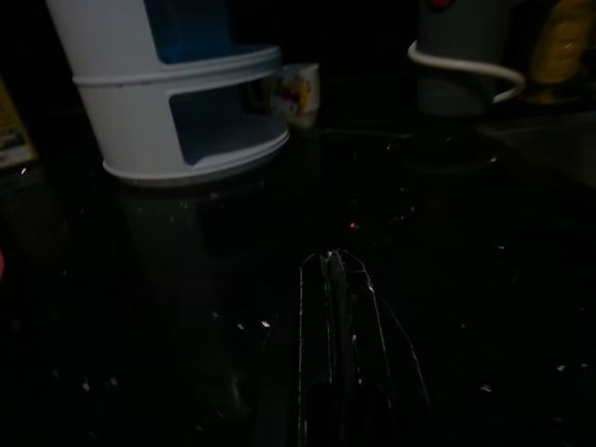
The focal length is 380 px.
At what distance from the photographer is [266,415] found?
60mm

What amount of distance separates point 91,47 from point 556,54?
586 millimetres

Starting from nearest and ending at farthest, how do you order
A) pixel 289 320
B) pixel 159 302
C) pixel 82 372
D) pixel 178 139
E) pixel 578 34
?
pixel 289 320 < pixel 82 372 < pixel 159 302 < pixel 178 139 < pixel 578 34

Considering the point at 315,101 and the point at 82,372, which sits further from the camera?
the point at 315,101

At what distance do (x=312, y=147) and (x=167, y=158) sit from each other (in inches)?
6.66

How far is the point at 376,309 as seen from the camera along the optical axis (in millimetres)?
78

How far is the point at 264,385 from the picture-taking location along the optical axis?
65mm

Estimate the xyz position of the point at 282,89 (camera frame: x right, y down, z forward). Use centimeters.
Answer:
(-2.5, -17.4, 50.4)

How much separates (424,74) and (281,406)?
0.542m

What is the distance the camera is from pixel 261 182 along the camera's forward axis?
15.19 inches

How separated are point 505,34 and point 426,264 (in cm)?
39.3

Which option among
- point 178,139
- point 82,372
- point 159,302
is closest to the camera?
point 82,372

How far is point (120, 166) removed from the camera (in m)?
0.411

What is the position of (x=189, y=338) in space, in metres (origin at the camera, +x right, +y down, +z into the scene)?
(-0.060, 0.063, 0.204)

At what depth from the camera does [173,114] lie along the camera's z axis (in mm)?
374

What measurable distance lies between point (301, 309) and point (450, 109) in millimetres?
506

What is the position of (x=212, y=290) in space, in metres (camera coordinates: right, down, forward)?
(-0.056, 0.044, 0.239)

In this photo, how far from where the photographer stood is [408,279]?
0.229 metres

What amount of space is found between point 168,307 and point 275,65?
29.2 centimetres

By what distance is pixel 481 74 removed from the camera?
0.481 meters

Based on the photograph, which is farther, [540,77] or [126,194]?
[540,77]

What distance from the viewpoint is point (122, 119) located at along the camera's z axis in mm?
377

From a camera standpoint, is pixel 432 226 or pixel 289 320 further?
pixel 432 226
